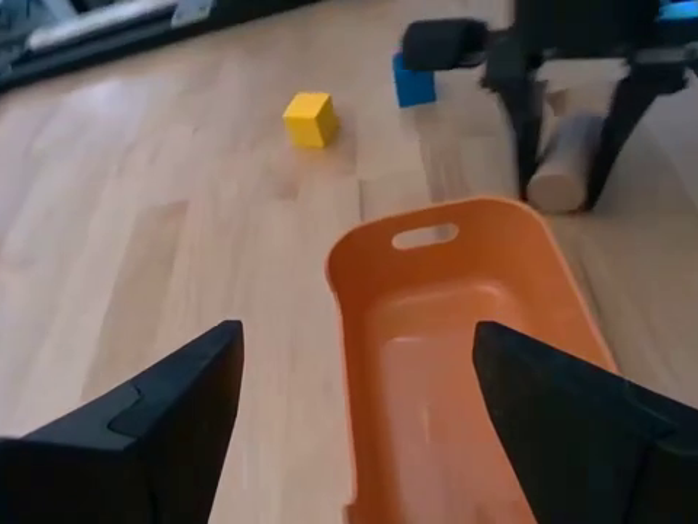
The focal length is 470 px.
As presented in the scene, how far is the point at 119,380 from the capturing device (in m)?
0.29

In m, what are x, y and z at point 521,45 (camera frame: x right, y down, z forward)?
(0.090, -0.113, 0.254)

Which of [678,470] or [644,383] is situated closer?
[678,470]

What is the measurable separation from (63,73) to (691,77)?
0.67m

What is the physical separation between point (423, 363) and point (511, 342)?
16.7cm

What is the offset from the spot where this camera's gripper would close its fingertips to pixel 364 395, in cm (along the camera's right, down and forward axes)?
(0.6, 4.8, 13.3)

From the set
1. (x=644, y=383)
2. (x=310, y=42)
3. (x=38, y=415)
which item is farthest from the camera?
(x=310, y=42)

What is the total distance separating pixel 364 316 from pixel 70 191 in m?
0.33

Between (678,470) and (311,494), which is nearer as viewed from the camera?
(678,470)

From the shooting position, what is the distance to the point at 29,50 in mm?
625

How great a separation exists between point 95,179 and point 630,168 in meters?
0.43

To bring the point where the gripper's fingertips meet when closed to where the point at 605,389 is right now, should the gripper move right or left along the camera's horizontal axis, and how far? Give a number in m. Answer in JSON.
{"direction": "right", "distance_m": 0.037}

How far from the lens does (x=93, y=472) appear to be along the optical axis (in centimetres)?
4.7

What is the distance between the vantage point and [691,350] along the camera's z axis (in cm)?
23.4

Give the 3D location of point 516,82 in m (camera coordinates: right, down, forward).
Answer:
(0.090, -0.097, 0.261)

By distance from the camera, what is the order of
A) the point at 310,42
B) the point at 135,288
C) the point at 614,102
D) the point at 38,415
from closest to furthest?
the point at 614,102 < the point at 38,415 < the point at 135,288 < the point at 310,42

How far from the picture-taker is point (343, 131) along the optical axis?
39.1 centimetres

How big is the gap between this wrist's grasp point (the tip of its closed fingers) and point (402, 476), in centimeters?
14.0

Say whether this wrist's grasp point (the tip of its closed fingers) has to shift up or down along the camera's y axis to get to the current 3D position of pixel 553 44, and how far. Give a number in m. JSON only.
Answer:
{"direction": "up", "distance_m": 0.129}

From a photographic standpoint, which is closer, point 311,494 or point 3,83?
point 311,494

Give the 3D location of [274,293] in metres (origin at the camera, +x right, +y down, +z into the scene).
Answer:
(-0.049, 0.020, 0.305)

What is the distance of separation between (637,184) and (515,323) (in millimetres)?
126

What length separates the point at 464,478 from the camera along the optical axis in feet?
0.71

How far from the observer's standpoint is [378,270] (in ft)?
0.85

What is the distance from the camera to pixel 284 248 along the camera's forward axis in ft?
1.07

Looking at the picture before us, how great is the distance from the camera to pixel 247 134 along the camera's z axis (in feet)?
1.38
